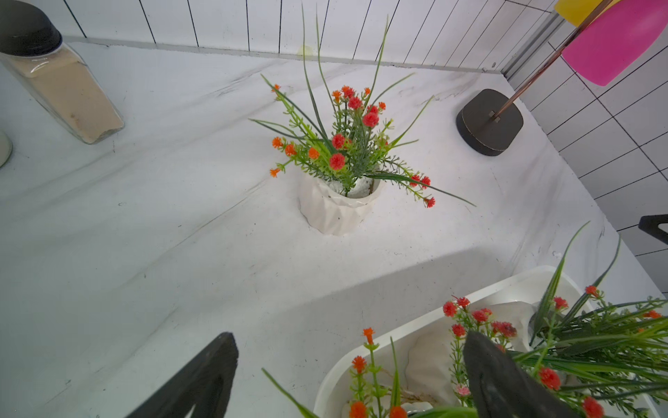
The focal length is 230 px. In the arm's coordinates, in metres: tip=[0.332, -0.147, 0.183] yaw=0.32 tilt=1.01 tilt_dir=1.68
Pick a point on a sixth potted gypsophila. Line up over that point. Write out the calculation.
Sixth potted gypsophila: pixel (367, 164)
Spot straight below the gripper: (293, 346)
Gap right in the image ~ 0.028 m
Gap up in the image ~ 0.116 m
Image right, in the arm's axes = (cos(yaw), sin(yaw)) = (cos(0.32), sin(0.32)) = (0.949, 0.315)
Image up, in the arm's axes = (-sin(yaw), cos(yaw)) = (-0.315, 0.949)
Move = gap right * image right + gap up * image up = 0.028 * (0.949, 0.315) + 0.116 * (-0.315, 0.949) = (-0.010, 0.119) m
New position = tip + move = (0.332, -0.147) + (-0.010, 0.119) = (0.322, -0.028) m
Length of the move = sqrt((-0.010)**2 + 0.119**2) = 0.119 m
Already lined up (within 0.02 m)? 0.119 >= 0.02, so no
